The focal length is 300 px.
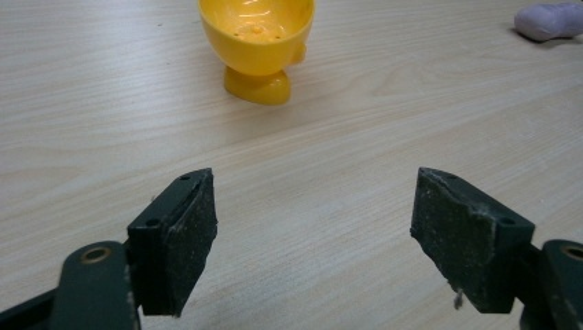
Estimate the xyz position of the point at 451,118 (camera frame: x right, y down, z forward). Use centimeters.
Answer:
(12.7, -3.7, 23.6)

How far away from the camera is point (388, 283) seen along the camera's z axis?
0.14 meters

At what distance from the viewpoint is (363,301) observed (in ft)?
0.43

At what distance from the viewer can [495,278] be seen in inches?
2.64

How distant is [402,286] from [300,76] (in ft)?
0.57

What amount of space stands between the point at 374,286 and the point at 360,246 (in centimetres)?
2.0

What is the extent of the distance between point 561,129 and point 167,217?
31.5cm

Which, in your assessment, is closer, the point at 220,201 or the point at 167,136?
the point at 220,201

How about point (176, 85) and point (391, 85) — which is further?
point (391, 85)

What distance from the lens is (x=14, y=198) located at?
0.14 metres

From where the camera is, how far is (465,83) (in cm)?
27.8

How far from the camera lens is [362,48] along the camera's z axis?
0.30 metres

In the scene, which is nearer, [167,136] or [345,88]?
[167,136]

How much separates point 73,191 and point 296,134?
12.8 centimetres

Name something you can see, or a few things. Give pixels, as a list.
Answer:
- yellow cup (256, 41)

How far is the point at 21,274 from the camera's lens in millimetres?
121

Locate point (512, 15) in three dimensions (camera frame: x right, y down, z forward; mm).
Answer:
(325, -221, 437)

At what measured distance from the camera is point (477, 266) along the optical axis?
0.229ft
